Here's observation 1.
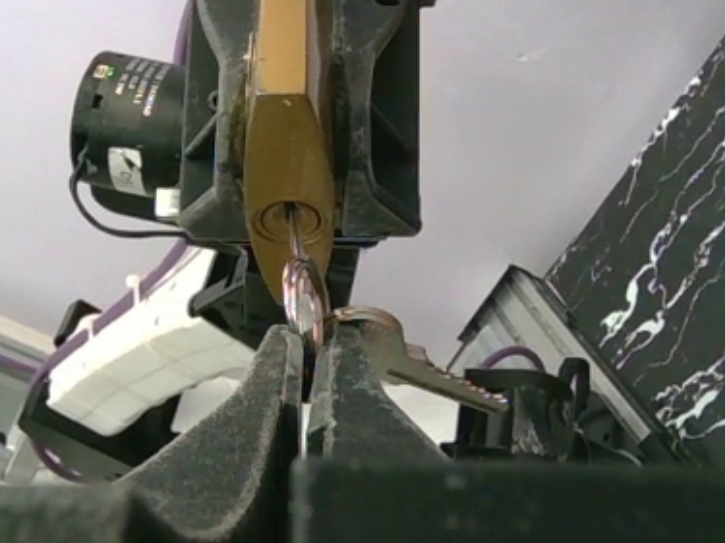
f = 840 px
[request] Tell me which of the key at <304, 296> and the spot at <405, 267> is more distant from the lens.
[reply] the spot at <405, 267>
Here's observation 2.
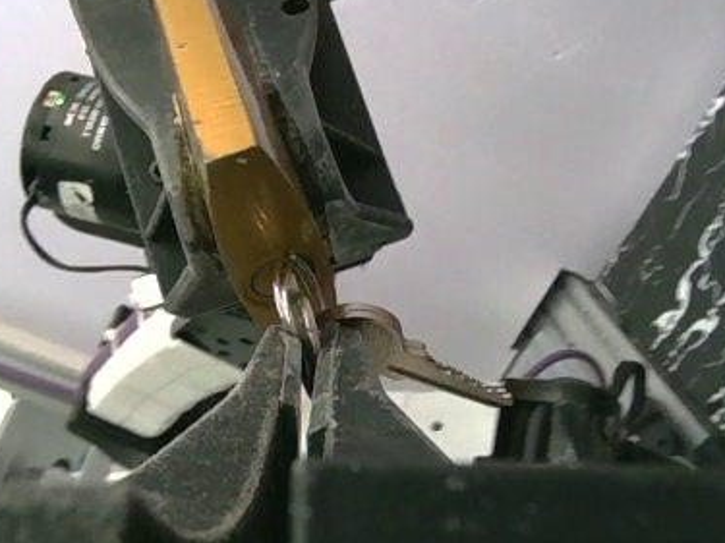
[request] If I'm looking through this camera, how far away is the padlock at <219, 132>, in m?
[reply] 0.129 metres
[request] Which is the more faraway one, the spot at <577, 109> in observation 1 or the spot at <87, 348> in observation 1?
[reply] the spot at <577, 109> in observation 1
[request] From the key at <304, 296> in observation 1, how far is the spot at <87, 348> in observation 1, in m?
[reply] 0.375 metres
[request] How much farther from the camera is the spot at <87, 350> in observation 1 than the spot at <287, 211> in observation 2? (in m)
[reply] 0.352 metres
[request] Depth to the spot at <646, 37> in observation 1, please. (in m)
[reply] 0.753 metres
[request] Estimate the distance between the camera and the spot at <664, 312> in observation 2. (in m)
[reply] 0.651 metres
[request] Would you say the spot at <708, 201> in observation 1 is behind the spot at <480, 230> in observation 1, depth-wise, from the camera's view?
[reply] no
